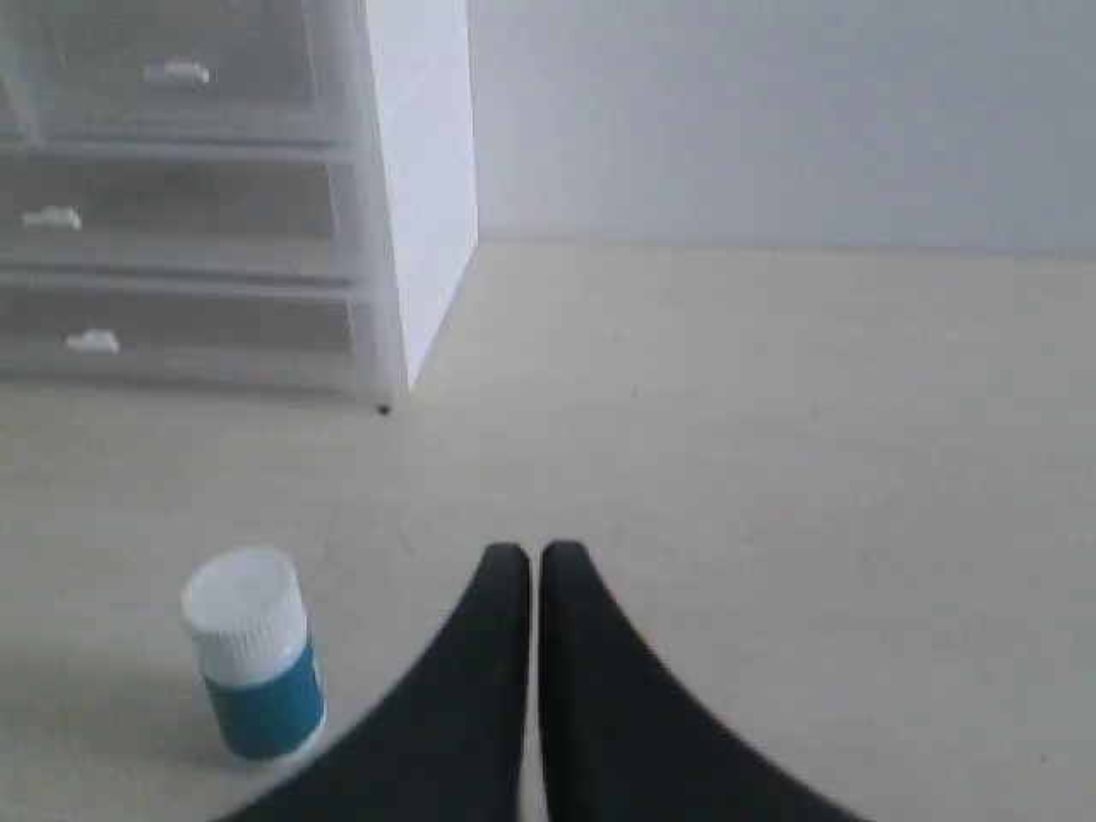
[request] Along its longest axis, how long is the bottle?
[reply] 7.7 centimetres
